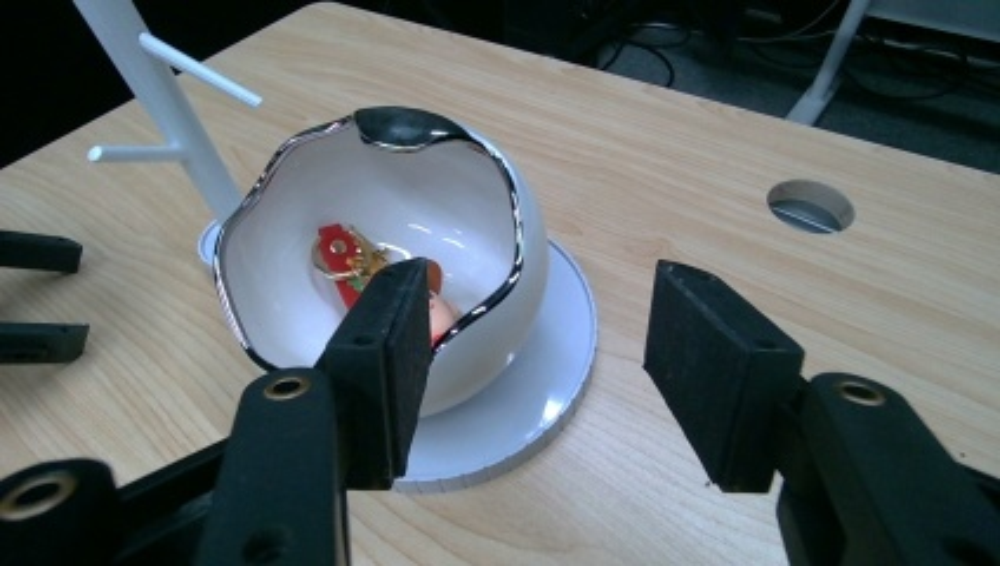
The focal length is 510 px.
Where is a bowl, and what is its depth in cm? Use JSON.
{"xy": [390, 182], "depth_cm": 26.2}
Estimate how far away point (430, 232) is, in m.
0.265
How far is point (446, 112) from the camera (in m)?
0.416
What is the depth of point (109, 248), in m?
0.346
